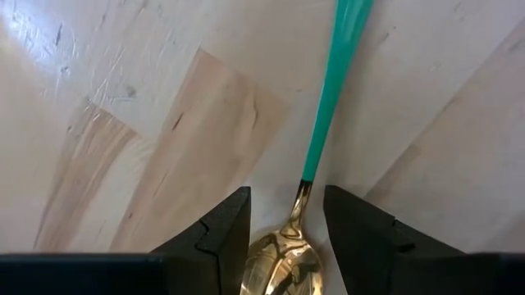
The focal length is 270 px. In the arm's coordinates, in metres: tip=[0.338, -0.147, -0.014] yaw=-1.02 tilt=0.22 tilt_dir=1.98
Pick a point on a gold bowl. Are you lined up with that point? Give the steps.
Gold bowl: pixel (282, 262)
Going straight down, the gripper lands at: (289, 196)
Error right in the picture ≈ -0.001 m
Error up in the picture ≈ -0.027 m
Picture right, in the arm's axes = (cos(yaw), sin(yaw)) = (cos(-1.02), sin(-1.02)) = (0.523, -0.852)
Picture up, in the arm's axes = (-sin(yaw), cos(yaw)) = (0.852, 0.523)
Move = error right × picture right + error up × picture up = -0.001 × (0.523, -0.852) + (-0.027) × (0.852, 0.523) = (-0.024, -0.013) m
New position = tip + move = (0.338, -0.147) + (-0.024, -0.013) = (0.314, -0.160) m
Distance to move = √((-0.024)² + (-0.013)²) = 0.027 m
Lined up (within 0.02 m)? 0.027 ≥ 0.02, so no
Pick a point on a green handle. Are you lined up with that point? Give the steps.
Green handle: pixel (330, 97)
Going straight down, the gripper lands at: (289, 196)
Error right in the picture ≈ 0.013 m
Error up in the picture ≈ 0.041 m
Picture right, in the arm's axes = (cos(yaw), sin(yaw)) = (cos(-1.02), sin(-1.02)) = (0.523, -0.852)
Picture up, in the arm's axes = (-sin(yaw), cos(yaw)) = (0.852, 0.523)
Move = error right × picture right + error up × picture up = 0.013 × (0.523, -0.852) + 0.041 × (0.852, 0.523) = (0.042, 0.010) m
New position = tip + move = (0.338, -0.147) + (0.042, 0.010) = (0.380, -0.137) m
Distance to move = √(0.042² + 0.010²) = 0.043 m
Lined up (within 0.02 m)? 0.043 ≥ 0.02, so no
